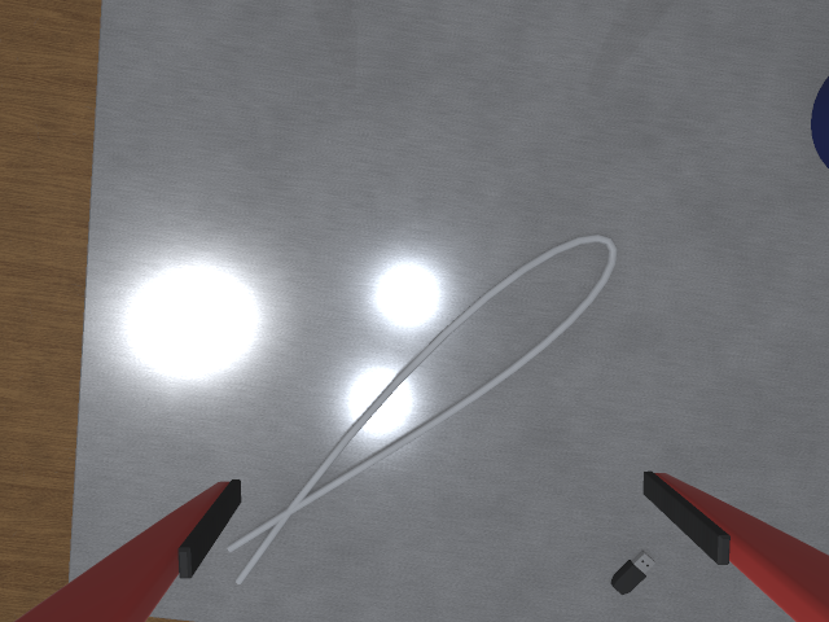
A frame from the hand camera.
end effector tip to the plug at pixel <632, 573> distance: 0.344 metres
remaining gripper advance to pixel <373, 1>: 0.239 metres
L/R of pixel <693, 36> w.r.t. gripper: right
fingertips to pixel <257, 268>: 0.274 metres
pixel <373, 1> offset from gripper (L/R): left: 0.027 metres
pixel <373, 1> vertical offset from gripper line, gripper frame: up: 0.224 metres
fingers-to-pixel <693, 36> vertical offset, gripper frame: up: 0.204 metres
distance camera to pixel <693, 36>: 0.345 metres
